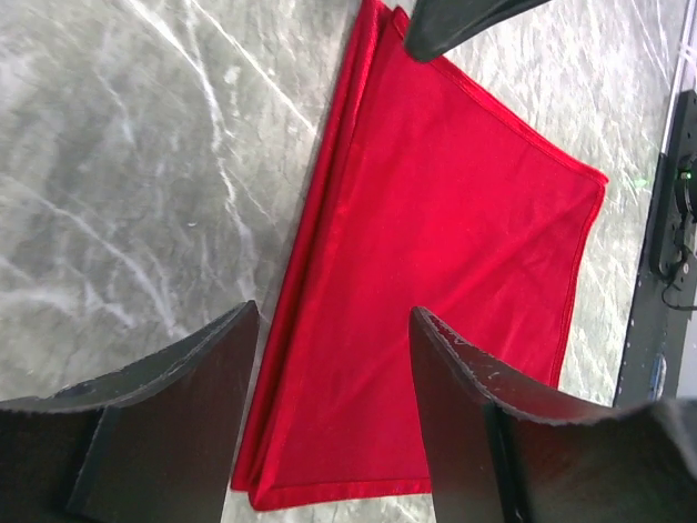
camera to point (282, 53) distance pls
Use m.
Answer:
Measured from the camera, point (282, 53) is 0.197 meters away.
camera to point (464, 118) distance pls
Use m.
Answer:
Measured from the camera, point (464, 118) is 0.258 meters away.
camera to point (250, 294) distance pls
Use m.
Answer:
Measured from the camera, point (250, 294) is 0.189 meters away.
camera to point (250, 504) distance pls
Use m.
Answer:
Measured from the camera, point (250, 504) is 0.179 meters away.
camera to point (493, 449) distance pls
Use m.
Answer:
Measured from the camera, point (493, 449) is 0.064 meters away.
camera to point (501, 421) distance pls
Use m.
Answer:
Measured from the camera, point (501, 421) is 0.062 meters away.
